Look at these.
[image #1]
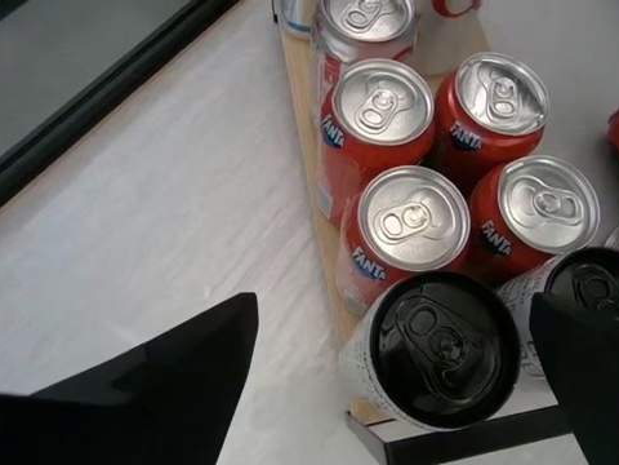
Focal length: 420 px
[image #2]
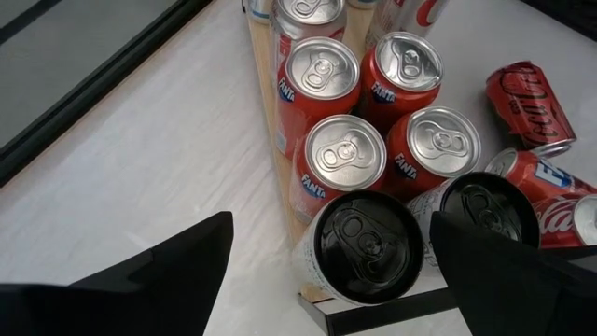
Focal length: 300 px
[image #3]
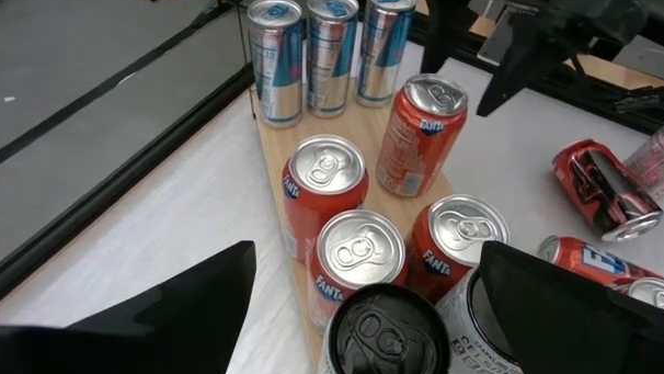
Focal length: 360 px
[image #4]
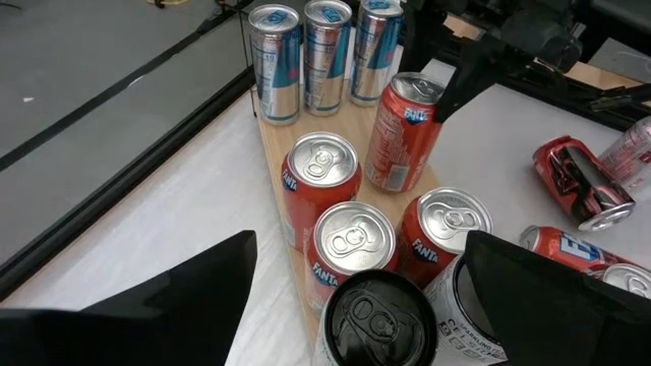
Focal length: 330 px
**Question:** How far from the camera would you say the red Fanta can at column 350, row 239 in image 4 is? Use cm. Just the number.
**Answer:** 21.6

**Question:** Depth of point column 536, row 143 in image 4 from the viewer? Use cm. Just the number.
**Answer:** 51.7

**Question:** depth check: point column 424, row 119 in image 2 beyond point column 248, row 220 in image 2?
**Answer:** no

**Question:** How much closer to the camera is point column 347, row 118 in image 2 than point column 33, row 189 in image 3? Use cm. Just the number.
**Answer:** 123.0

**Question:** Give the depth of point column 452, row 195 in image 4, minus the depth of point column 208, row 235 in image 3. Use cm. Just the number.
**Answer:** -15.3

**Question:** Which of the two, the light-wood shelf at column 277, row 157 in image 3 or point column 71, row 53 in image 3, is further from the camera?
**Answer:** point column 71, row 53 in image 3

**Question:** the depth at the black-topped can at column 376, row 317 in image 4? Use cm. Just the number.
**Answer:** 15.7

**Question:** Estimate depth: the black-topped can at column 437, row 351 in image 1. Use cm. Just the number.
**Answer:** 14.3

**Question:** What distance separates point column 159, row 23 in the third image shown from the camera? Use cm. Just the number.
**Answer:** 216.3

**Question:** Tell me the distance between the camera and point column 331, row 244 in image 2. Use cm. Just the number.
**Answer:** 14.6

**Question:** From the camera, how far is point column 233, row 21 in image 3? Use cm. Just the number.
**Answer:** 223.1

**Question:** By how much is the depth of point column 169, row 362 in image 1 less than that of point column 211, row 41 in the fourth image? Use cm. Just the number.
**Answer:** 203.0

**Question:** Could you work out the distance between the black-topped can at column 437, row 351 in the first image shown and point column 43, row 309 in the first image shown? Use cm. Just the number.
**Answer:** 32.1

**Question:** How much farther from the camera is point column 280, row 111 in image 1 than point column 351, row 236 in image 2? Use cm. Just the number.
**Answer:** 25.9

